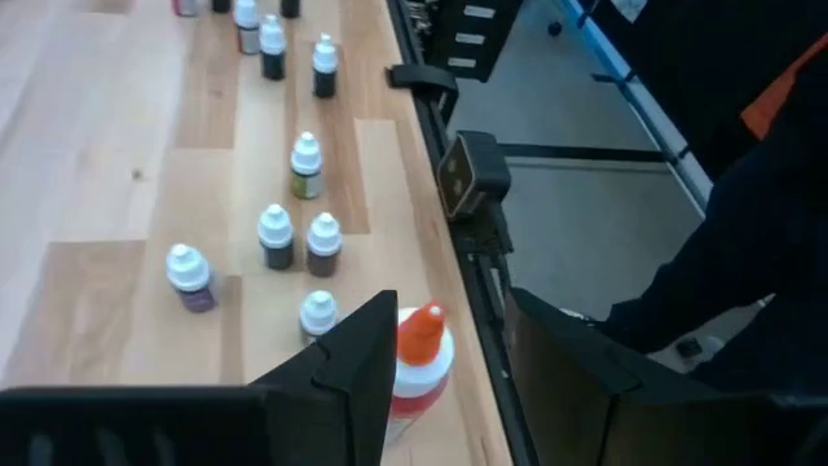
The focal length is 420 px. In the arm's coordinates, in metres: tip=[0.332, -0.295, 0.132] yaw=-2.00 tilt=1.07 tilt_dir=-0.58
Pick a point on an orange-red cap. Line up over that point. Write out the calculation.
Orange-red cap: at (418, 330)
Going straight down, the gripper lands at: (436, 338)
Error right in the picture ~ -0.005 m
Error up in the picture ~ 0.003 m
Picture right, in the arm's axes = (cos(yaw), sin(yaw)) = (cos(-2.00), sin(-2.00)) = (-0.416, -0.909)
Picture up, in the arm's axes = (-sin(yaw), cos(yaw)) = (0.909, -0.416)
Move = error right * picture right + error up * picture up = -0.005 * (-0.416, -0.909) + 0.003 * (0.909, -0.416) = (0.005, 0.003) m
Goal = tip + move = (0.332, -0.295) + (0.005, 0.003) = (0.337, -0.292) m
Length of the move = sqrt(0.005**2 + 0.003**2) = 0.006 m
Lined up before moving (within 0.02 m)? 0.006 < 0.02, so yes
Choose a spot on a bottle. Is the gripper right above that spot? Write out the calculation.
Bottle: at (188, 272)
Going straight down, the gripper lands at: (436, 338)
Error right in the picture ~ -0.096 m
Error up in the picture ~ 0.057 m
Picture right, in the arm's axes = (cos(yaw), sin(yaw)) = (cos(-2.00), sin(-2.00)) = (-0.416, -0.909)
Picture up, in the arm's axes = (-sin(yaw), cos(yaw)) = (0.909, -0.416)
Move = error right * picture right + error up * picture up = -0.096 * (-0.416, -0.909) + 0.057 * (0.909, -0.416) = (0.092, 0.064) m
Goal = tip + move = (0.332, -0.295) + (0.092, 0.064) = (0.424, -0.231) m
Length of the move = sqrt(0.092**2 + 0.064**2) = 0.112 m
Lined up (within 0.02 m)? 0.112 >= 0.02, so no
